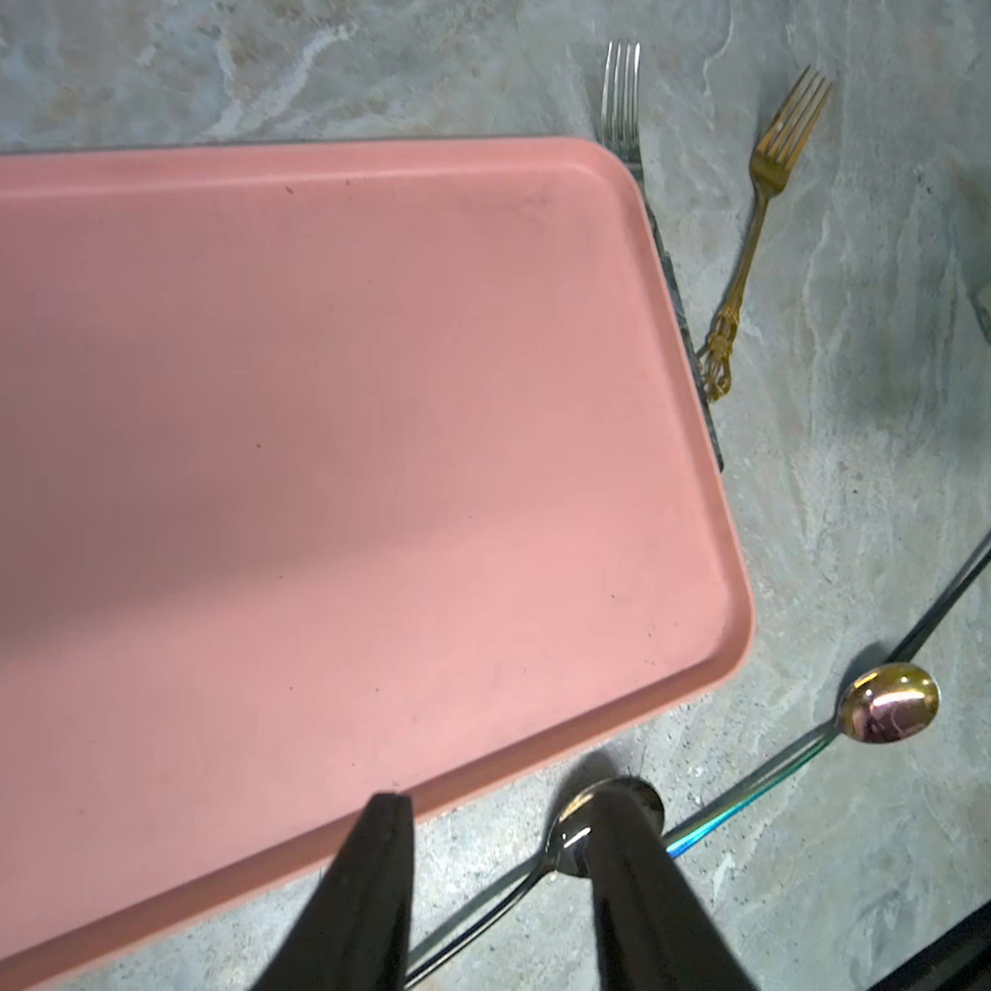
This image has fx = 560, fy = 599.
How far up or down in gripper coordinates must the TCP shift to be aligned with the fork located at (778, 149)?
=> The gripper should go 0.114m up.
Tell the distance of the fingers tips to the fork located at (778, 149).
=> I estimate 0.397m.
